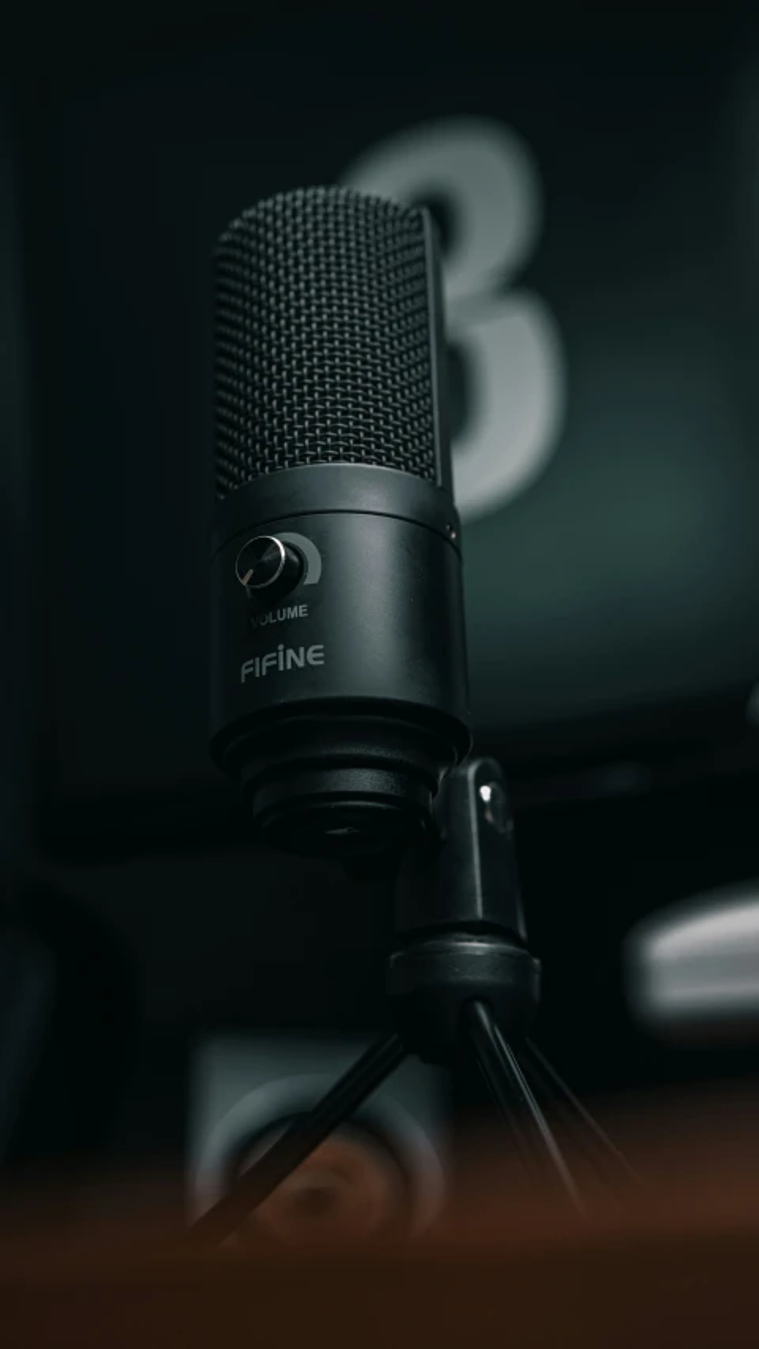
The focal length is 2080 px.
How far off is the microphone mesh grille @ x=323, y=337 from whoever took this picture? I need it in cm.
47.7
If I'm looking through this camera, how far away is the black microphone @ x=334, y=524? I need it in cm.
44.9
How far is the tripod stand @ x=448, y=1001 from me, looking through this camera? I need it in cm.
45.9
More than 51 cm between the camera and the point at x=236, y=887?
Yes.
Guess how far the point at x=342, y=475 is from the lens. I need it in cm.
45.4
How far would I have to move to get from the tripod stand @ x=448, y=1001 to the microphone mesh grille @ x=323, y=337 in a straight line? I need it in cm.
15.3
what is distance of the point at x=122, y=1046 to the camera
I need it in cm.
66.7
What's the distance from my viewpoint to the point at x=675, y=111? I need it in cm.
66.4
